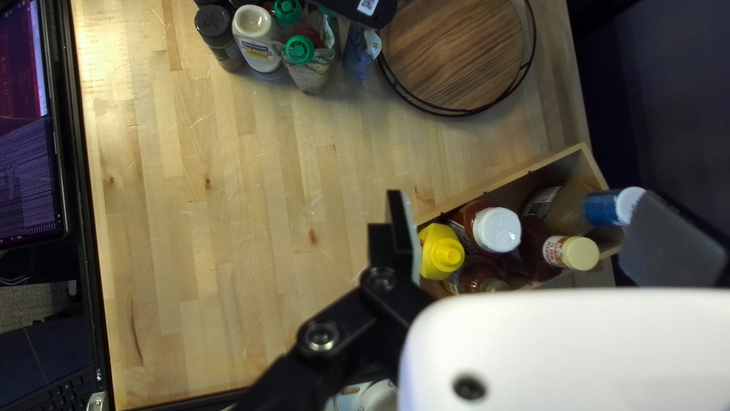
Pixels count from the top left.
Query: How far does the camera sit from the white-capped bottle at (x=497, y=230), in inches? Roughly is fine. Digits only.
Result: 18
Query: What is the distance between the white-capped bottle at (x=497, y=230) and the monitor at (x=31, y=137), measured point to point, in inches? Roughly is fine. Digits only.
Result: 26
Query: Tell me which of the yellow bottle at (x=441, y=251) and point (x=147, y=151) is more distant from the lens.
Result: point (x=147, y=151)
